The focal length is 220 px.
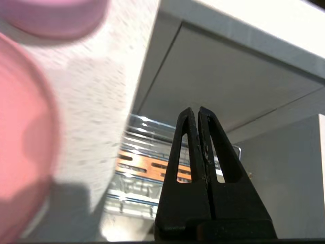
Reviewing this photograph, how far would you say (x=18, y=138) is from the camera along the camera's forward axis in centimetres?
19.1

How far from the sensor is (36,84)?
0.649ft

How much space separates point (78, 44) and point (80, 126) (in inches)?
3.47

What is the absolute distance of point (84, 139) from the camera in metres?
0.208

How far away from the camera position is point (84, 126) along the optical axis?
0.212 meters

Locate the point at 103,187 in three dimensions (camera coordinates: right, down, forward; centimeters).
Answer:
(-5.2, 5.8, 19.8)

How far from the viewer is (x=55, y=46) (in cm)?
23.0

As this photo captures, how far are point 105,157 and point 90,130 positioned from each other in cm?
2.9

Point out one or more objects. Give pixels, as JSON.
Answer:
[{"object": "rack", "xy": [142, 159]}]

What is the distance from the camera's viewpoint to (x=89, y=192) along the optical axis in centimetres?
19.5

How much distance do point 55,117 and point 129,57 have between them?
0.102 m

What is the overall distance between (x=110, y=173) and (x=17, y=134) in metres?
0.083

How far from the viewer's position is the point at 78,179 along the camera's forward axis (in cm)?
19.6

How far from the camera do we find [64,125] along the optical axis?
20.8cm

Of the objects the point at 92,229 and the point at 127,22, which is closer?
the point at 92,229

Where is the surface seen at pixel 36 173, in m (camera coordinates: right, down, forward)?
(-0.101, 0.041, 0.184)
